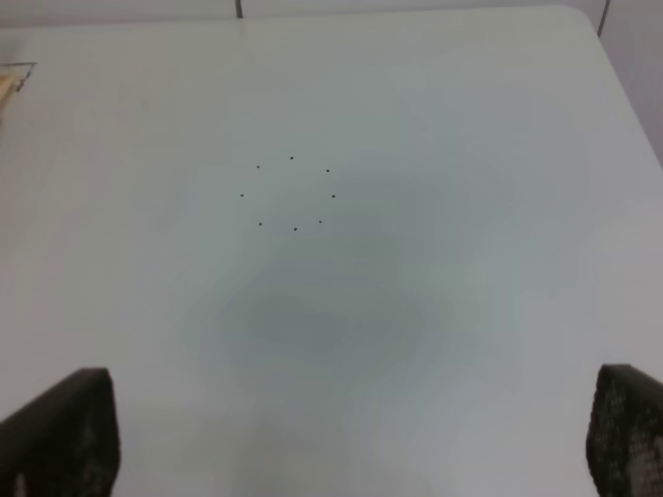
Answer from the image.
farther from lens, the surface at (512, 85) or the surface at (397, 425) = The surface at (512, 85).
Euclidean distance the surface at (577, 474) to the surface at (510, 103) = 349 mm.
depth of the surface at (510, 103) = 589 mm.
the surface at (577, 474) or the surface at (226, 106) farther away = The surface at (226, 106).
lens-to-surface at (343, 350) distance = 419 mm.
